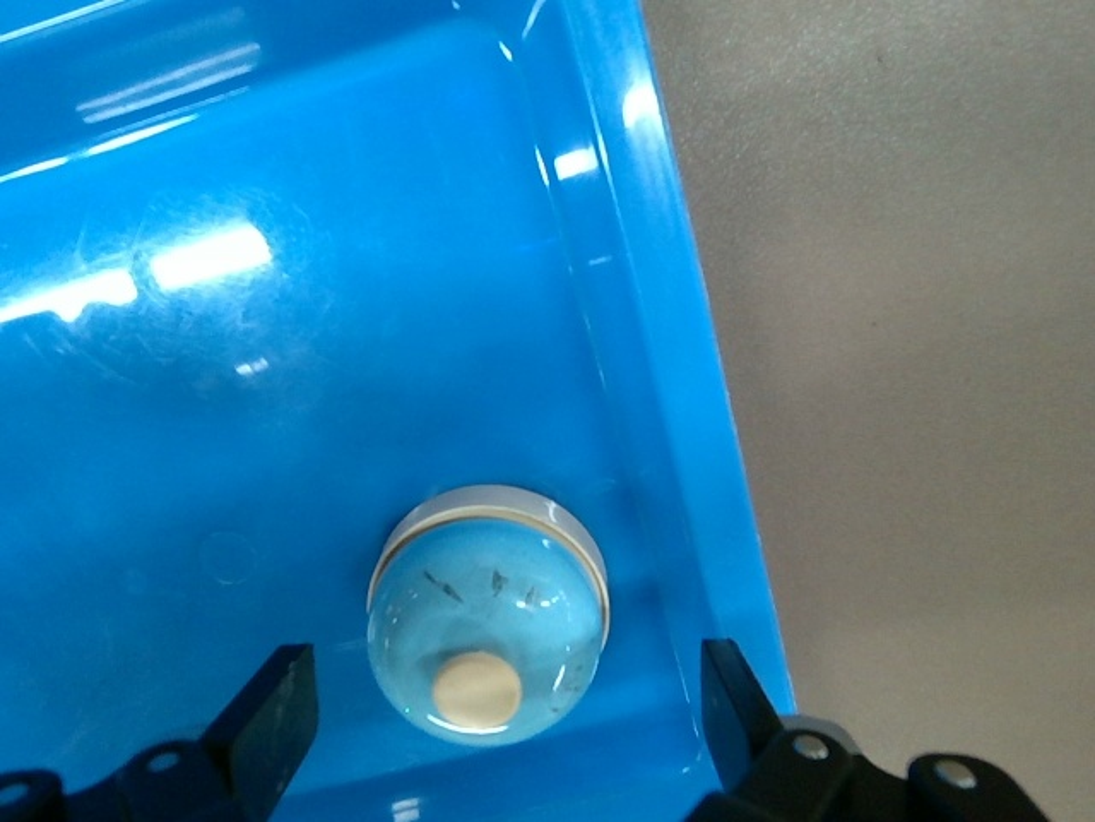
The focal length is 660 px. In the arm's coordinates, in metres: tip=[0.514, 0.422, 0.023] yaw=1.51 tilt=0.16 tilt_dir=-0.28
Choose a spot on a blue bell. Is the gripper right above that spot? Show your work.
Blue bell: at (486, 617)
Going straight down, the gripper lands at: (508, 654)
Error right in the picture ≈ -0.002 m
Error up in the picture ≈ 0.020 m
Picture right, in the arm's axes = (cos(yaw), sin(yaw)) = (cos(1.51), sin(1.51)) = (0.061, 0.998)
Picture up, in the arm's axes = (-sin(yaw), cos(yaw)) = (-0.998, 0.061)
Move = error right × picture right + error up × picture up = -0.002 × (0.061, 0.998) + 0.020 × (-0.998, 0.061) = (-0.020, -0.001) m
Goal = tip + move = (0.514, 0.422) + (-0.020, -0.001) = (0.494, 0.421) m
Length of the move = √((-0.020)² + (-0.001)²) = 0.02002 m
Lined up (within 0.02 m)? 0.02002 ≥ 0.02, so no
